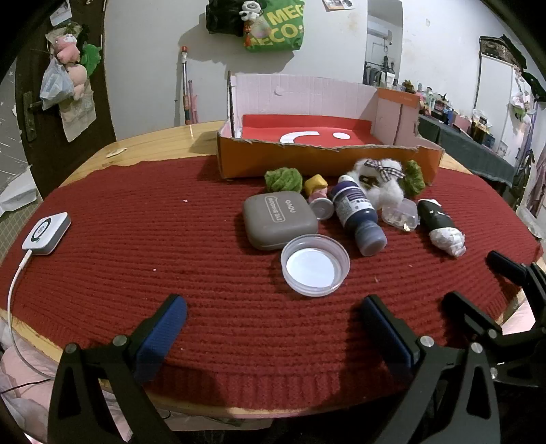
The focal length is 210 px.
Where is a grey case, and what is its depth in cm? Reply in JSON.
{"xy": [275, 218], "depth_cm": 13.7}
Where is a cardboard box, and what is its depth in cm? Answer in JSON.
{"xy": [391, 111], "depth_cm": 28.2}
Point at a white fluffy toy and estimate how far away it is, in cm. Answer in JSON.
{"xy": [387, 193], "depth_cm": 14.8}
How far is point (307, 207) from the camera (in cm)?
14.8
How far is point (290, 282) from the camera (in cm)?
11.6
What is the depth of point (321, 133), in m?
0.344
